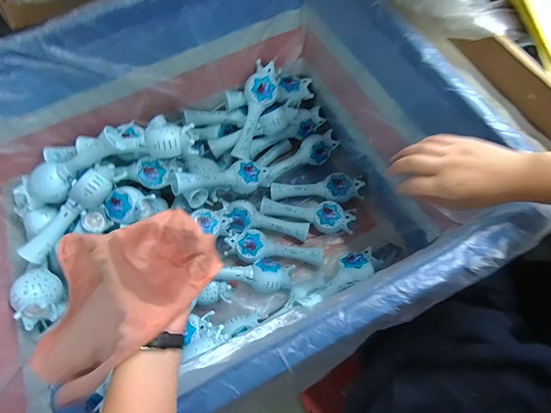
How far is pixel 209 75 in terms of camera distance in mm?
709

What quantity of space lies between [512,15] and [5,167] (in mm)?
961

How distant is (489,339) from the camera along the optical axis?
0.426m

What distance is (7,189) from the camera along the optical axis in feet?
2.268

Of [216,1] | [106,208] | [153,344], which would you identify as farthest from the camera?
[106,208]

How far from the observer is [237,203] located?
0.746m

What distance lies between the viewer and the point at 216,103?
2.497ft

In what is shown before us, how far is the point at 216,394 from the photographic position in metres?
0.298

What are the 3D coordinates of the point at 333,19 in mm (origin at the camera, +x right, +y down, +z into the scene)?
(112, -359, 593)

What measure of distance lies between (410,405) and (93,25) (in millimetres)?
735

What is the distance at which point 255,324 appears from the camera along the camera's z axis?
25.69 inches

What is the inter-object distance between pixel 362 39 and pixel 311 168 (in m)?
0.361

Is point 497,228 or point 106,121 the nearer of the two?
point 497,228

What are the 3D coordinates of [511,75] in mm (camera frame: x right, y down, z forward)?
(325, -181, 425)

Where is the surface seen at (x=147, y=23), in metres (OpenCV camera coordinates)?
(-0.228, -0.324, 0.547)

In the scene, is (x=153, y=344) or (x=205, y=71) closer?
(x=153, y=344)

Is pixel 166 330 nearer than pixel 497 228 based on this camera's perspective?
Yes

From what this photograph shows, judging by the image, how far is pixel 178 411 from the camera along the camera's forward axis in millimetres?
289

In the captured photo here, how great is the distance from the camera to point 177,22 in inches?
22.61

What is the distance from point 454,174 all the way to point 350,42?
0.373 m

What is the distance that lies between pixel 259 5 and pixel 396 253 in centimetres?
61.7

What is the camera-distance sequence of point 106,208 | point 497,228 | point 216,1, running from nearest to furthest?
1. point 497,228
2. point 216,1
3. point 106,208

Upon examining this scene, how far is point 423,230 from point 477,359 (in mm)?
270
